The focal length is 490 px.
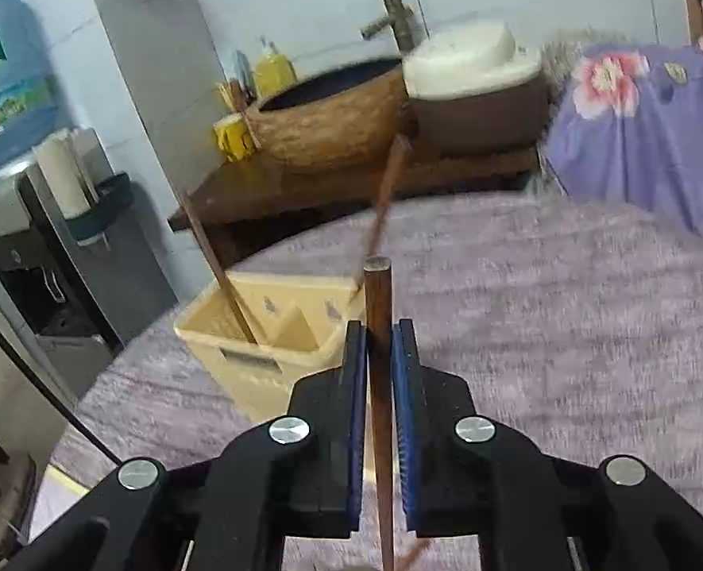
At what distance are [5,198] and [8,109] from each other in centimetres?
19.5

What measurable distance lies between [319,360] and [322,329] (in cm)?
8.4

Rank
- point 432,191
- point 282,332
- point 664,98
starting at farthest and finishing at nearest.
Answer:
point 432,191, point 664,98, point 282,332

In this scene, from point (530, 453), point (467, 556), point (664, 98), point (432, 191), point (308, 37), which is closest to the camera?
point (530, 453)

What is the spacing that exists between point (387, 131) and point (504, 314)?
0.54 meters

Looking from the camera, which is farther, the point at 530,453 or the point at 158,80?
the point at 158,80

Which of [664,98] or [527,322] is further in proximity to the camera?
[664,98]

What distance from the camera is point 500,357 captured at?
43.0cm

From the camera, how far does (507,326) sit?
45.7 cm

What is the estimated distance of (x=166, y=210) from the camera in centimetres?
111.4

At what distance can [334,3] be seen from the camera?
1090mm

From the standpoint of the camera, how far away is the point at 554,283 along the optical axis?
1.562 ft

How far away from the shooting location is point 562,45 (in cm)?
87.5

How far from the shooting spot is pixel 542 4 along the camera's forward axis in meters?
0.97

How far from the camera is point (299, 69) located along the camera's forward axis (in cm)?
122.6

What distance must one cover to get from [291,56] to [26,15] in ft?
2.38

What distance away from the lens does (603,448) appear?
0.32 meters

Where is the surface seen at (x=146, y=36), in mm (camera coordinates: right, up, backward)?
(-499, 568, -976)

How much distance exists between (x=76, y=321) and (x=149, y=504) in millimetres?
1225

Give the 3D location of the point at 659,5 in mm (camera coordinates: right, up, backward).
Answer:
(765, 664, -880)

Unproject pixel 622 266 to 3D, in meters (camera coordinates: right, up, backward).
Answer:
(0.278, 0.012, -0.450)

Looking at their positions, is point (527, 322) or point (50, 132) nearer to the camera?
point (527, 322)

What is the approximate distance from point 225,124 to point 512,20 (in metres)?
0.78
